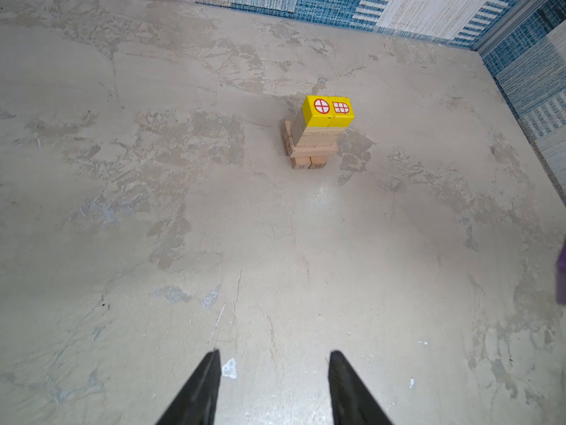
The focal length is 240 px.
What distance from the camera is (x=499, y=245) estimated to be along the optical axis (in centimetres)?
43.2

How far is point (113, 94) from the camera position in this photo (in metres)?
0.308

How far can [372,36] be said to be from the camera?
0.529 m

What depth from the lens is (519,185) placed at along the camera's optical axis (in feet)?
1.664

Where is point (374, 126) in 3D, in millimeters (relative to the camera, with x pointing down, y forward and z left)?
(-146, 435, -165)

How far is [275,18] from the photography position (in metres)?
0.453

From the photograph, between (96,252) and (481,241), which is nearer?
(96,252)

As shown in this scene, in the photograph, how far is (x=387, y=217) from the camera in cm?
37.7

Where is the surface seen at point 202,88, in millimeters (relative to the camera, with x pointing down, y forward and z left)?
(-176, 352, 122)

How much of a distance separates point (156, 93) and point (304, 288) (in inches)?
12.71

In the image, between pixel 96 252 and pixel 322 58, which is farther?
pixel 322 58

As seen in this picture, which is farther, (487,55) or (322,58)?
(487,55)

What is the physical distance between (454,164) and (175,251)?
1.678 feet

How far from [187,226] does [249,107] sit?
199mm

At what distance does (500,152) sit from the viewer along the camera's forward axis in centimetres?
52.4

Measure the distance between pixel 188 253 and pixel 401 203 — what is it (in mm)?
332

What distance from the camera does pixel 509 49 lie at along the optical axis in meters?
0.629

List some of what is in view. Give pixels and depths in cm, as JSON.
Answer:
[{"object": "tower", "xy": [316, 132], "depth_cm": 30.8}]
